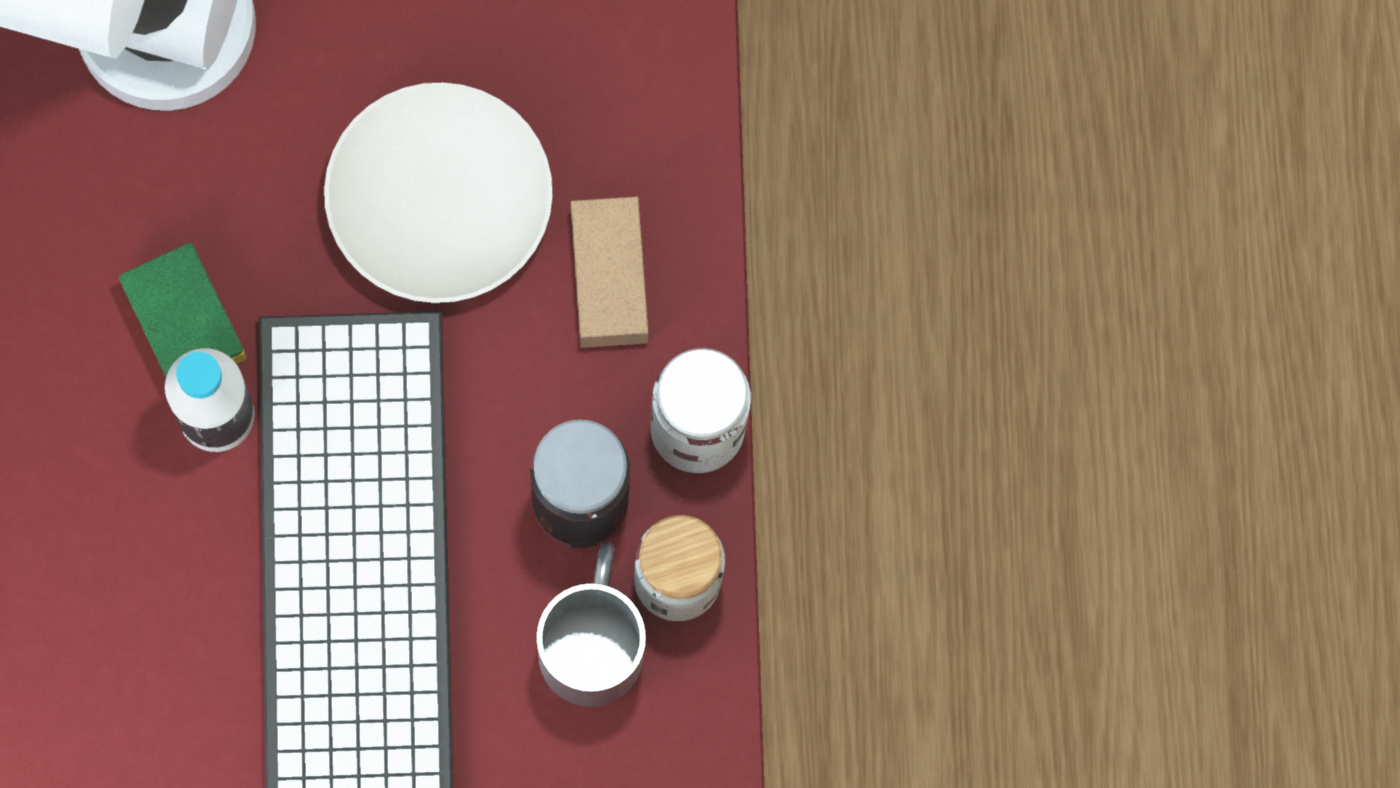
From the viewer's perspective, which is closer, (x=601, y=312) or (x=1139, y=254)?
(x=601, y=312)

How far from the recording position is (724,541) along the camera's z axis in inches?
108.61

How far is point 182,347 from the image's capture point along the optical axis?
2.75m

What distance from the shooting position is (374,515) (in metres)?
2.74

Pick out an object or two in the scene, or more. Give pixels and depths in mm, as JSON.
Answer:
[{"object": "jar", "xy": [699, 410], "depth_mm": 2653}, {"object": "keyboard", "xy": [355, 551], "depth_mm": 2735}]

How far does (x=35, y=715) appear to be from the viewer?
107.00 inches

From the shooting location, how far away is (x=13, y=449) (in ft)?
9.05

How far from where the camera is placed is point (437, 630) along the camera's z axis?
2.73 meters

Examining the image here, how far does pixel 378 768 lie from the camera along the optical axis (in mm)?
2700

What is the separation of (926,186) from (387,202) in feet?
3.37

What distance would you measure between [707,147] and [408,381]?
27.8 centimetres

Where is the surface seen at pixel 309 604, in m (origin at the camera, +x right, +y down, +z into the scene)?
(-0.273, 0.147, 2.723)

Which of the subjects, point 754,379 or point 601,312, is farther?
point 754,379

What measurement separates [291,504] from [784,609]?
97.6 centimetres

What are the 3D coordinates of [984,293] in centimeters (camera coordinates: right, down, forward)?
(27.1, -9.6, 370.4)

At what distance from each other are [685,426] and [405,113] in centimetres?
33.6

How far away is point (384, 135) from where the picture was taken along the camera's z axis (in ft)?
9.18
